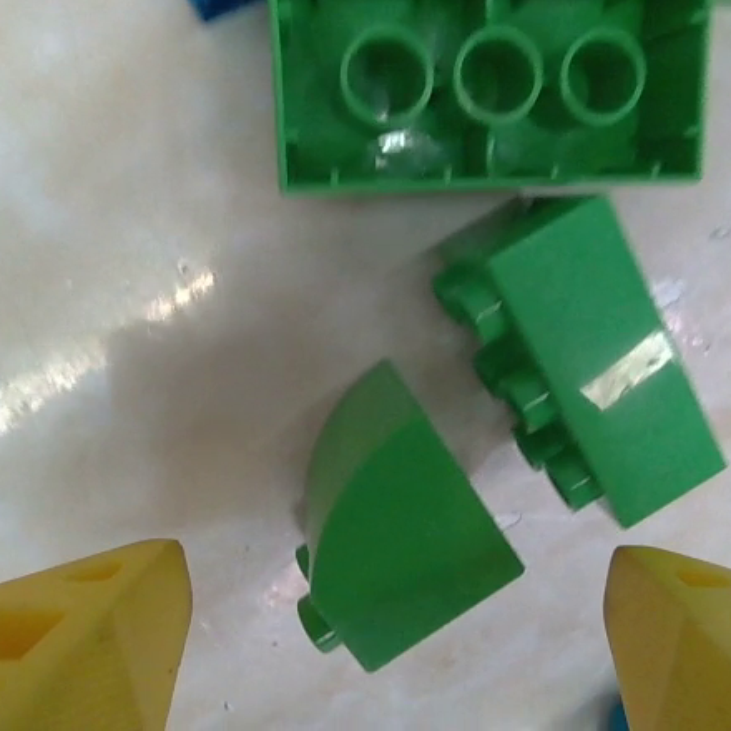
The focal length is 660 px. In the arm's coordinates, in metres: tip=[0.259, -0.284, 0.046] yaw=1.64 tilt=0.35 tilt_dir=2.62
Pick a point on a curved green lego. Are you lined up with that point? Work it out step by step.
Curved green lego: at (404, 539)
Where the gripper would land: (394, 566)
Error right in the image ≈ 0.001 m
Error up in the image ≈ 0.005 m
Image right, in the arm's axes = (cos(yaw), sin(yaw)) = (cos(1.64), sin(1.64)) = (-0.069, 0.998)
Image up, in the arm's axes = (-sin(yaw), cos(yaw)) = (-0.998, -0.069)
Move = error right * image right + error up * image up = 0.001 * (-0.069, 0.998) + 0.005 * (-0.998, -0.069) = (-0.005, 0.001) m
New position = tip + move = (0.259, -0.284) + (-0.005, 0.001) = (0.254, -0.283) m
Length of the move = sqrt((-0.005)^2 + 0.001^2) = 0.005 m
Lined up (within 0.02 m)? 0.005 < 0.02, so yes
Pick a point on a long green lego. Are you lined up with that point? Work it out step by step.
Long green lego: at (487, 83)
Where the gripper would land: (394, 566)
Error right in the image ≈ 0.018 m
Error up in the image ≈ 0.073 m
Image right, in the arm's axes = (cos(yaw), sin(yaw)) = (cos(1.64), sin(1.64)) = (-0.069, 0.998)
Image up, in the arm's axes = (-sin(yaw), cos(yaw)) = (-0.998, -0.069)
Move = error right * image right + error up * image up = 0.018 * (-0.069, 0.998) + 0.073 * (-0.998, -0.069) = (-0.074, 0.013) m
New position = tip + move = (0.259, -0.284) + (-0.074, 0.013) = (0.185, -0.271) m
Length of the move = sqrt((-0.074)^2 + 0.013^2) = 0.075 m
Lined up (within 0.02 m)? 0.075 >= 0.02, so no
